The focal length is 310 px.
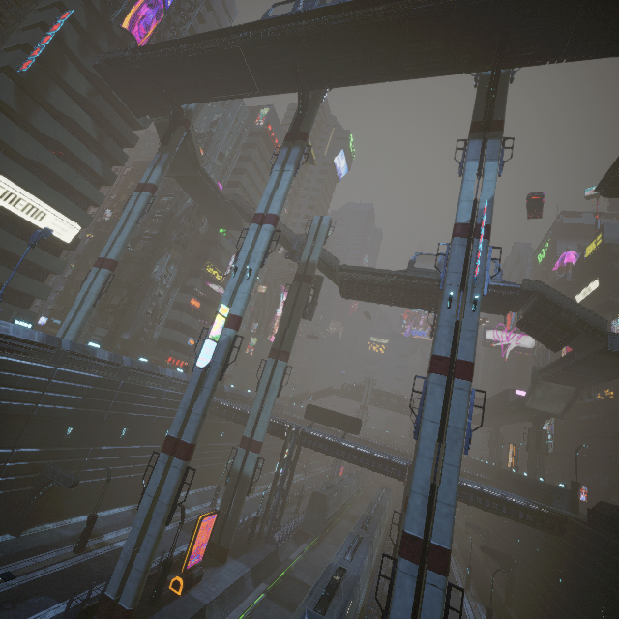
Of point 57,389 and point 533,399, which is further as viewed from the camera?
point 533,399

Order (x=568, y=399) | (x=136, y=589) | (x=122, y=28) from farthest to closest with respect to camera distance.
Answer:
(x=568, y=399) > (x=122, y=28) > (x=136, y=589)

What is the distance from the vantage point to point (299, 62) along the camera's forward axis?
86.3ft

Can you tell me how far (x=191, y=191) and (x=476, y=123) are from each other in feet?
119

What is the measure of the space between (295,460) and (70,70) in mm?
48462

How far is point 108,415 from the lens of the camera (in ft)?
93.1

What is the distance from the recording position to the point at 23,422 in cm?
2248

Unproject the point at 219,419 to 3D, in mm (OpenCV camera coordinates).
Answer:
(-12984, 15761, 44438)

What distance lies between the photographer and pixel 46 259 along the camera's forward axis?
3195 cm

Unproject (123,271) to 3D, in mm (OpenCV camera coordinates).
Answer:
(-27653, -5674, 45969)

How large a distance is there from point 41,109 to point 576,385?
217 ft

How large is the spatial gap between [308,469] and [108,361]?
213 feet

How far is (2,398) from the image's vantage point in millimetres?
20938

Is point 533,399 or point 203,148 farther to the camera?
point 203,148

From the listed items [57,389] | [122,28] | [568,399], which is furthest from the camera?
[568,399]

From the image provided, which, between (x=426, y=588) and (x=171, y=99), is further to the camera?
(x=171, y=99)

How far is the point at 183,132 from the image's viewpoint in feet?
112

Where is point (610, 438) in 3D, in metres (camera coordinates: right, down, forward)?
(42.16, 18.07, 43.31)

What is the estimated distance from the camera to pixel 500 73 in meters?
22.2

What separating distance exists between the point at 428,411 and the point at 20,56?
4420 cm

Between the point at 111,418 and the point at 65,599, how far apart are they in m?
13.1

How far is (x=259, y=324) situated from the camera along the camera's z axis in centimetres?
7494

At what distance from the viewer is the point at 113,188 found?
55594 mm
